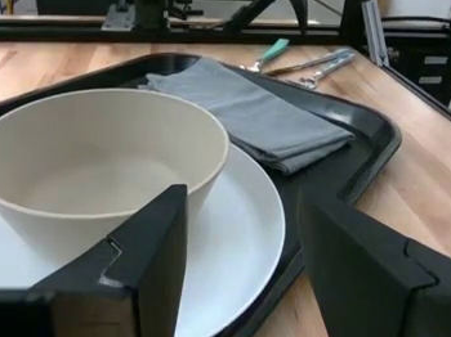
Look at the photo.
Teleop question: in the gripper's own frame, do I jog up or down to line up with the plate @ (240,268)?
down
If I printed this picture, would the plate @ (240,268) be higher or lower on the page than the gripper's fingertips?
lower
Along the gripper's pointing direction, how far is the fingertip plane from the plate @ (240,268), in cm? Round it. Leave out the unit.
13
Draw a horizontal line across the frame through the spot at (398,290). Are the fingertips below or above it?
above
